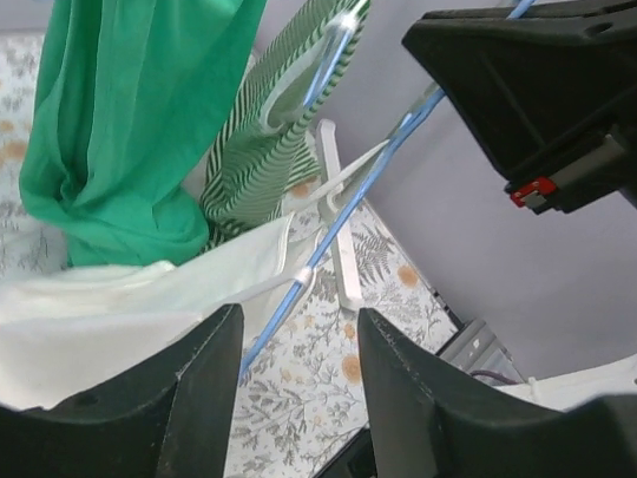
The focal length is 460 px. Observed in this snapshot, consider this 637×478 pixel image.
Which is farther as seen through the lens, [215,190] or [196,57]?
[215,190]

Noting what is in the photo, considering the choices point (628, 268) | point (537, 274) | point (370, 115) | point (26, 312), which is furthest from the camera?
point (370, 115)

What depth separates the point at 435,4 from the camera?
69.1cm

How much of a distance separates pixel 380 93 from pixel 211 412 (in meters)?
0.76

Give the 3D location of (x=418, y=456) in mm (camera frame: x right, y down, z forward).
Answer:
(16, 36, 75)

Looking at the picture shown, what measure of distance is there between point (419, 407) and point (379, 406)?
39 millimetres

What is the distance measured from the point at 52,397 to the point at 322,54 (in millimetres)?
406

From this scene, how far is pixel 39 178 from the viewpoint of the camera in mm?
410

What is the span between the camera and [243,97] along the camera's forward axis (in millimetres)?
523

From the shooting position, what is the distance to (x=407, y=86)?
0.76m

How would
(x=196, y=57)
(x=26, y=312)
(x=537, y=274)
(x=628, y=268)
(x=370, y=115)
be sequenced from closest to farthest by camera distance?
(x=196, y=57) < (x=26, y=312) < (x=628, y=268) < (x=537, y=274) < (x=370, y=115)

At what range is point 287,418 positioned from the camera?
551 millimetres

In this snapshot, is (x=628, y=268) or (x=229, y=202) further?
(x=628, y=268)

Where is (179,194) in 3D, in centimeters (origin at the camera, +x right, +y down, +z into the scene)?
(-16.8, -5.4, 55.6)

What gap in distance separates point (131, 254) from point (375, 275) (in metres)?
0.40

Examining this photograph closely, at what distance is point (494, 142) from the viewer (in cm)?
20.9

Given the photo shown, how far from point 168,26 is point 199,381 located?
34.2cm

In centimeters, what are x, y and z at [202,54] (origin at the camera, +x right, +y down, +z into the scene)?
(-11.0, -17.4, 44.2)

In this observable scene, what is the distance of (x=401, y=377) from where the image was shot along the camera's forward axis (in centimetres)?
8.8

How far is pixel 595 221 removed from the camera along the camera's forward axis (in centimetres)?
64.7

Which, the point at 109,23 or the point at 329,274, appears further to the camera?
the point at 329,274

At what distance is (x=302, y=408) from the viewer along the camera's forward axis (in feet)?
1.86

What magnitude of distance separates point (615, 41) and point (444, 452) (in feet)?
0.52
